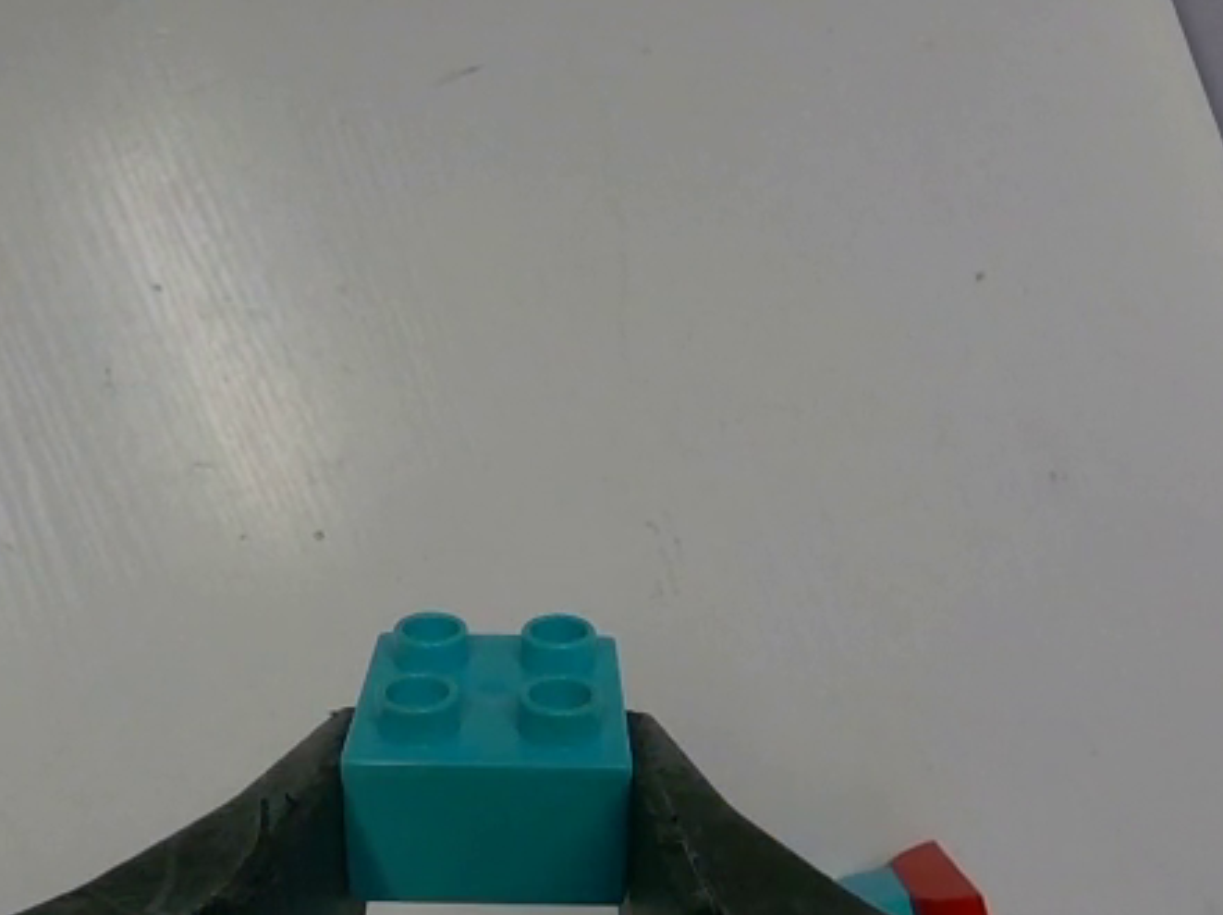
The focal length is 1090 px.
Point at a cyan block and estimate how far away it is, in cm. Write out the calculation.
Location: (489, 758)
Endpoints: (342, 755), (630, 761)
Size in the image = sqrt((630 - 342)**2 + (761 - 755)**2) = 288 px
Real size ~ 3.2 cm
Depth = focal length * real size / size in the image = 1090 * 3.2 / 288 = 12.1 cm
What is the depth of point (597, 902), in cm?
12.6
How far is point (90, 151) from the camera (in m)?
0.32
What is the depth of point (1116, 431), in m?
0.43
